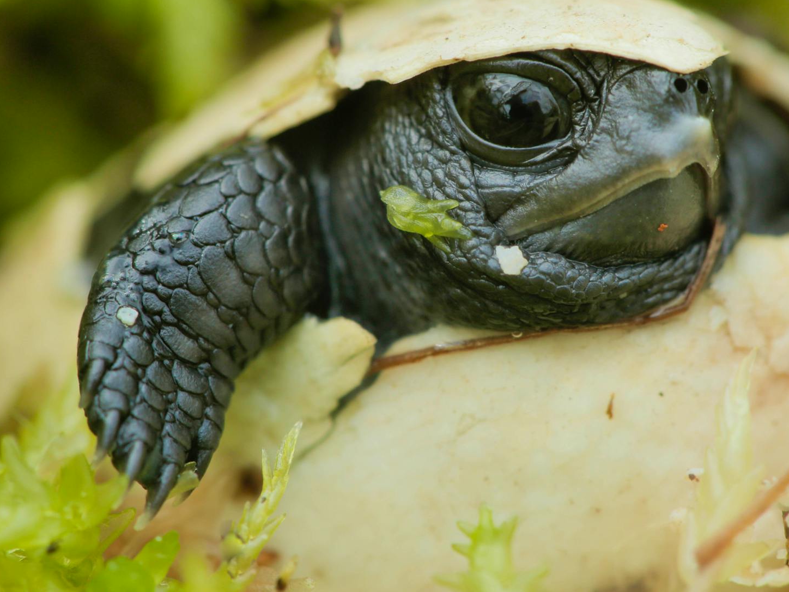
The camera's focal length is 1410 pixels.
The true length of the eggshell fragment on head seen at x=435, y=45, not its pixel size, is 0.015m.
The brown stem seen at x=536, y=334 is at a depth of 0.038m.
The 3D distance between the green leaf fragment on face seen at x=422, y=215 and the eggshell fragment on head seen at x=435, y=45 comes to 0.004m.
